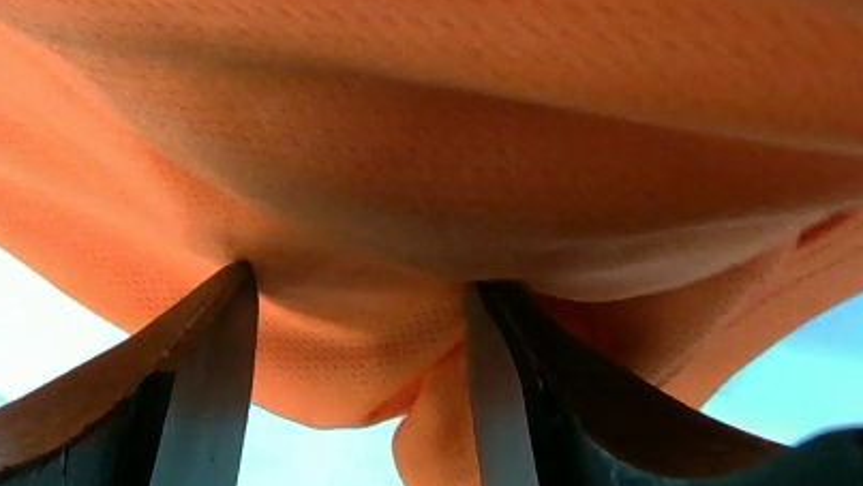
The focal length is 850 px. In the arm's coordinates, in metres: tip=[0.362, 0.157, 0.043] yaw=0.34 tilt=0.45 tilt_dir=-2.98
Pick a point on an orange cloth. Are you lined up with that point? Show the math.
Orange cloth: pixel (155, 63)
Where the gripper would land: (360, 276)
Error right in the image ≈ -0.018 m
Error up in the image ≈ 0.055 m
Image right, in the arm's axes = (cos(yaw), sin(yaw)) = (cos(0.34), sin(0.34)) = (0.943, 0.333)
Image up, in the arm's axes = (-sin(yaw), cos(yaw)) = (-0.333, 0.943)
Move = error right × image right + error up × image up = -0.018 × (0.943, 0.333) + 0.055 × (-0.333, 0.943) = (-0.035, 0.046) m
Goal = tip + move = (0.362, 0.157) + (-0.035, 0.046) = (0.327, 0.203) m
Length of the move = √((-0.035)² + 0.046²) = 0.058 m
Lined up (within 0.02 m)? 0.058 ≥ 0.02, so no
